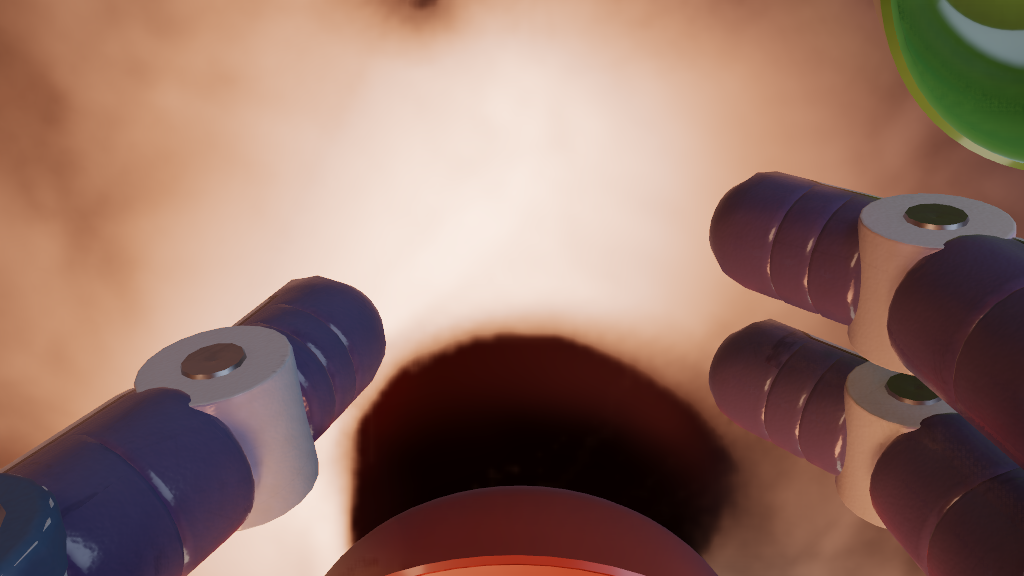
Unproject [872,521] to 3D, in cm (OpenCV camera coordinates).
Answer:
(4.6, 3.0, 11.2)

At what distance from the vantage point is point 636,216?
0.744 feet

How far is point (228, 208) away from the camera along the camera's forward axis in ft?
0.750

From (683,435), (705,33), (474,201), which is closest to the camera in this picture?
(705,33)

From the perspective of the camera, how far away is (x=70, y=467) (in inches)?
3.46

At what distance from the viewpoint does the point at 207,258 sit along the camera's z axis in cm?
23.5

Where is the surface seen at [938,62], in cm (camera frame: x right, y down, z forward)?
(9.2, -4.9, 19.2)

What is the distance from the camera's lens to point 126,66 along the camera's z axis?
0.698 feet

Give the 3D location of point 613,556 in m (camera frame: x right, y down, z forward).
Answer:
(0.024, 0.063, 0.206)

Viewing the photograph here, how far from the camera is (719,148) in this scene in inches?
8.59

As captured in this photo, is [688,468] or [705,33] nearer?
[705,33]

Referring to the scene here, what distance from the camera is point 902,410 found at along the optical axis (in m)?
0.106

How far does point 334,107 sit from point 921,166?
145 mm

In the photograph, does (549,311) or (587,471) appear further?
(587,471)

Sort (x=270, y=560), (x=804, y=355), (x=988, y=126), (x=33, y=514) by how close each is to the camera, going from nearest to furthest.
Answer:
(x=33, y=514), (x=804, y=355), (x=988, y=126), (x=270, y=560)

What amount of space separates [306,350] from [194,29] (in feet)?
0.420

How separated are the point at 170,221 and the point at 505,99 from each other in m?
0.093

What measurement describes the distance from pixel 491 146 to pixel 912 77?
0.316 ft

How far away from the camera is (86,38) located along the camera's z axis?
8.26 inches

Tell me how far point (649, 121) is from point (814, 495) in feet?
0.421

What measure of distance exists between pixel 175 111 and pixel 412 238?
6.6 centimetres

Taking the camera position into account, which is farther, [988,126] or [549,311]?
[549,311]

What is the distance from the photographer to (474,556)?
20.1cm
